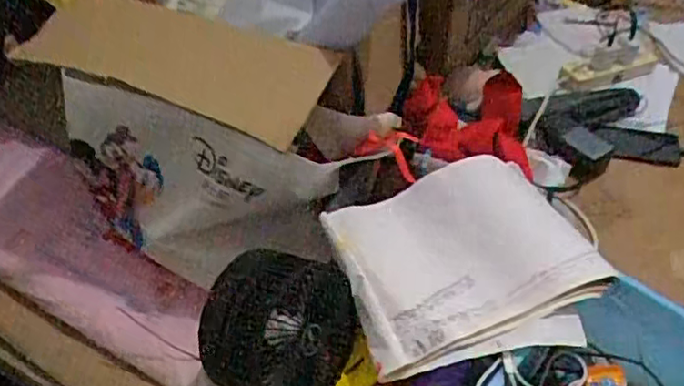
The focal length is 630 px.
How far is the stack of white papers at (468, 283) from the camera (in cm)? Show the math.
Opposite edges: (373, 360), (616, 270)
Real size ~ 29.5 cm
Apparent size = sqrt((616 - 373)**2 + (360 - 270)**2) = 259 px
Distance from the camera = focal length * real size / apparent size = 630 * 29.5 / 259 = 71.8 cm
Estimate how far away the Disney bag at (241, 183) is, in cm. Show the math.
Opposite edges: (63, 74), (388, 154)
Real size ~ 40.5 cm
Apparent size = sqrt((388 - 63)**2 + (154 - 74)**2) = 335 px
Distance from the camera = focal length * real size / apparent size = 630 * 40.5 / 335 = 76.2 cm
